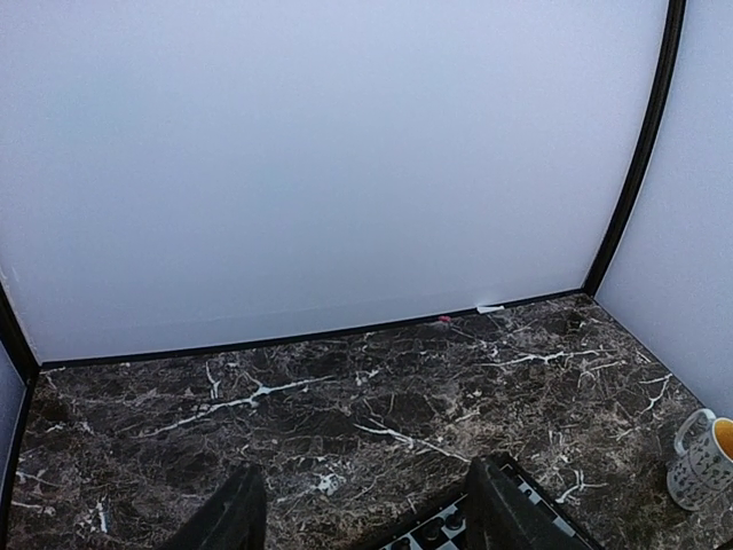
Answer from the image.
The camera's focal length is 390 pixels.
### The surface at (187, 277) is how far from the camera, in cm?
52.2

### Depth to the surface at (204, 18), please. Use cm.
35.2

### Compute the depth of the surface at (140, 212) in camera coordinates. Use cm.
44.7

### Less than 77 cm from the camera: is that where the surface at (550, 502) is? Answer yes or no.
yes

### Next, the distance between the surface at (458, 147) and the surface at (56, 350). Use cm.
71.0

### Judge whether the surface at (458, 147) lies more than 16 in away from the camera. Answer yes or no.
yes

